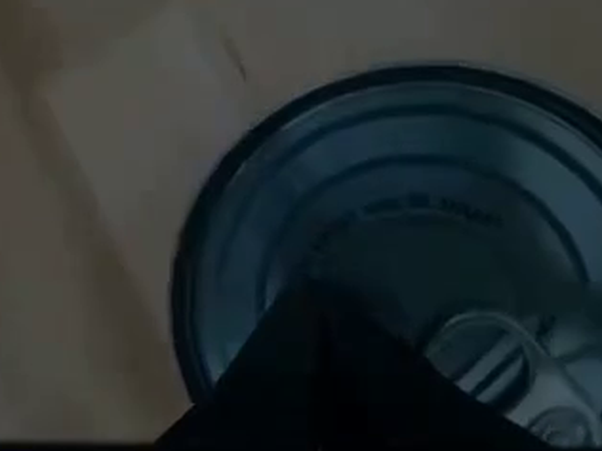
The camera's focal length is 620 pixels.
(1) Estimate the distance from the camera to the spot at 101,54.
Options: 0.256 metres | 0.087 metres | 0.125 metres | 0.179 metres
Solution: 0.125 metres
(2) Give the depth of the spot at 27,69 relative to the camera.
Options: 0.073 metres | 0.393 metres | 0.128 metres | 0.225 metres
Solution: 0.128 metres
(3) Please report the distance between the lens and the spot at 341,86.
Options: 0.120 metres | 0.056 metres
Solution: 0.120 metres
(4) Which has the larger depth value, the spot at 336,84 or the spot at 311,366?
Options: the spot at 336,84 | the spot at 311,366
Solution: the spot at 336,84
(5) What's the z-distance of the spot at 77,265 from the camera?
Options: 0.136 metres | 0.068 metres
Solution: 0.136 metres
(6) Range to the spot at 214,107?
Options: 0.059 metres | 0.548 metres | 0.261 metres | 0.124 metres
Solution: 0.124 metres
